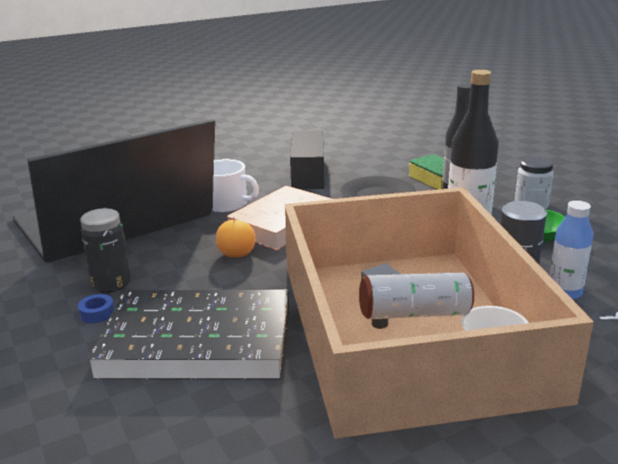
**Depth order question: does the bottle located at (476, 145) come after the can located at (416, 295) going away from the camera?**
yes

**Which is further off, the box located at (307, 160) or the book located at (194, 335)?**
the box

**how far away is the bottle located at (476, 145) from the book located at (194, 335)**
21.2 inches

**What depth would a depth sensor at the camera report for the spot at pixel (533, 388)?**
31.4 inches

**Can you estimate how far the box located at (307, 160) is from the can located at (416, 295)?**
25.6 inches

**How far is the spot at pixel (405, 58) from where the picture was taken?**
99.4 inches

